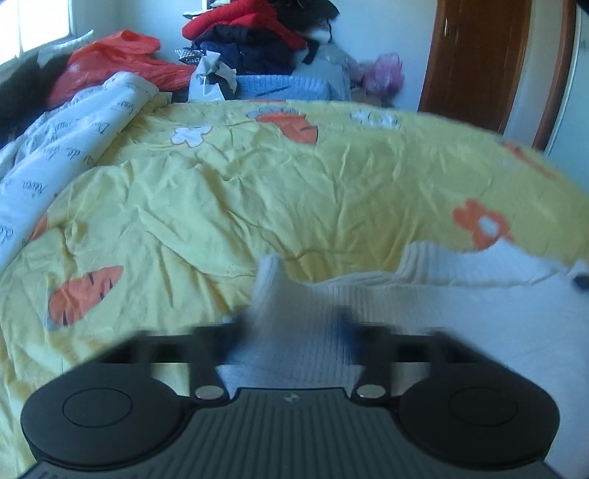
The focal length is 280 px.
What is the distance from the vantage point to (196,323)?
0.17 metres

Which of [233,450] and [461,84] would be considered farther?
[461,84]

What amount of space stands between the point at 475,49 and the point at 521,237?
2.21m

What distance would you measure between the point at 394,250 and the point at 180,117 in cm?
42.8

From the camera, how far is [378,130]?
411 millimetres

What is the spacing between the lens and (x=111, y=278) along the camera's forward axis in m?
0.19

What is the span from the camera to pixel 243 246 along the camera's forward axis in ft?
0.73

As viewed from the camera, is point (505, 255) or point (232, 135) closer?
point (505, 255)

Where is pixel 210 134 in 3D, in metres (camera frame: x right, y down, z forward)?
(-0.110, -0.153, 0.347)

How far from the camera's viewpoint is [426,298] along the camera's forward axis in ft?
0.57

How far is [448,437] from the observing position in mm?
40

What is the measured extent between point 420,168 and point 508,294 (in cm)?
22.1

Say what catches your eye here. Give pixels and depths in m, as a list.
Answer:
- white printed quilt (66,155): 0.250 m
- brown wooden door (478,55): 1.391 m
- orange plastic bag (117,59): 0.501 m
- yellow bedspread (257,192): 0.278 m
- white ribbed knit garment (459,313): 0.168 m

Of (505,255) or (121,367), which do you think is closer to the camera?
(121,367)

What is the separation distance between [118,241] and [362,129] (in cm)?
38.3

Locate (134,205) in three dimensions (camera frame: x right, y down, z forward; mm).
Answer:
(-163, -42, 252)

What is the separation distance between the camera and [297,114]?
0.44m

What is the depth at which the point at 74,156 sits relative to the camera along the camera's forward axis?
257mm
